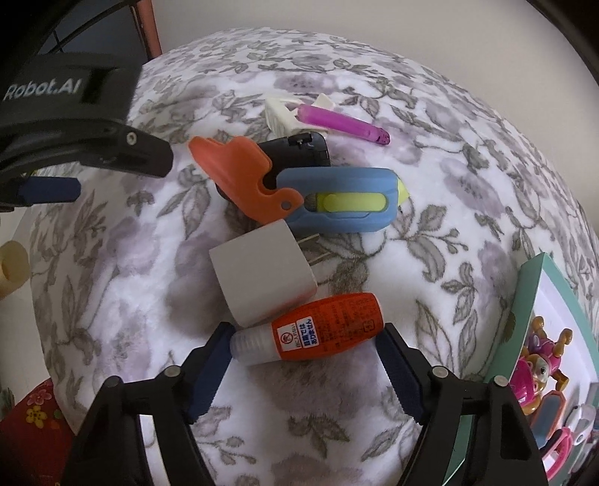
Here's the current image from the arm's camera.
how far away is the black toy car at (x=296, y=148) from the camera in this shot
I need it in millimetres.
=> about 126 millimetres
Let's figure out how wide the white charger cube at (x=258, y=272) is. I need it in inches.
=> about 1.6 inches
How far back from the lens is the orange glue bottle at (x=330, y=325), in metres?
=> about 0.102 metres
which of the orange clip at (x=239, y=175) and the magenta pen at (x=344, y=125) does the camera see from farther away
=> the magenta pen
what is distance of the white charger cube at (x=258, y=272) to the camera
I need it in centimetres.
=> about 10.5 centimetres
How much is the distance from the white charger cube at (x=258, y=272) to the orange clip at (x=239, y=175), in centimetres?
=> about 5.2 centimetres
